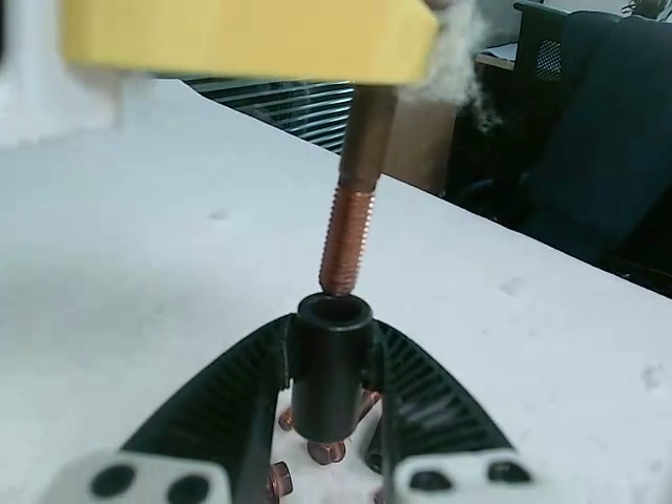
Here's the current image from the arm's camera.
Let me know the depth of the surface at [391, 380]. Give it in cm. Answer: 10.1 centimeters
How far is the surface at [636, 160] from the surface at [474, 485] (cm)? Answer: 65.5 centimeters
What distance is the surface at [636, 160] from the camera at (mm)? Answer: 604 millimeters
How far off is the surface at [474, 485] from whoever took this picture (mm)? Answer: 73 millimeters
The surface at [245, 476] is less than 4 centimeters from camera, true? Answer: no
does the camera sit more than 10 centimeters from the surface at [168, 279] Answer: yes
